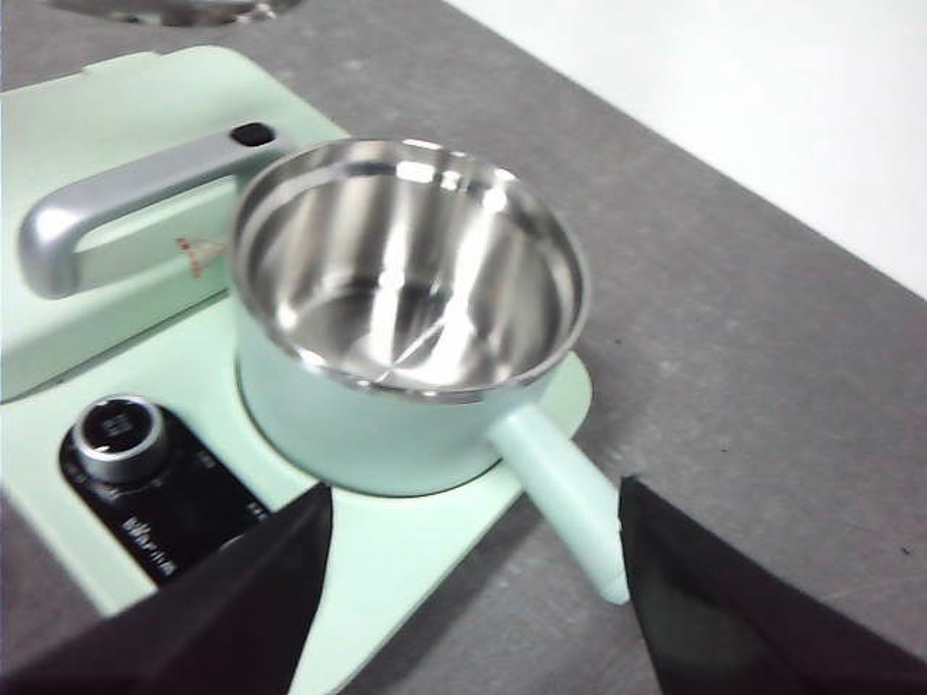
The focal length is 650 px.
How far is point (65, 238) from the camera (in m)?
0.273
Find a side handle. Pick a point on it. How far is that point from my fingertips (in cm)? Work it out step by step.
Where the fingertips would meet: pixel (480, 501), depth ~ 12.3 cm
Side handle: pixel (73, 210), depth ~ 27.5 cm
Forward = object depth - fingertip depth = 27.5 - 12.3 = 15.2 cm
Right of the fingertips ~ -16.9 cm
Down from the fingertips ~ -8.6 cm
Total distance = sqrt(forward**2 + right**2 + down**2) = sqrt(15.2**2 + (-16.9)**2 + (-8.6)**2) = 24.3 cm
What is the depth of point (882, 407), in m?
0.505
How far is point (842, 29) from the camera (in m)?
0.559
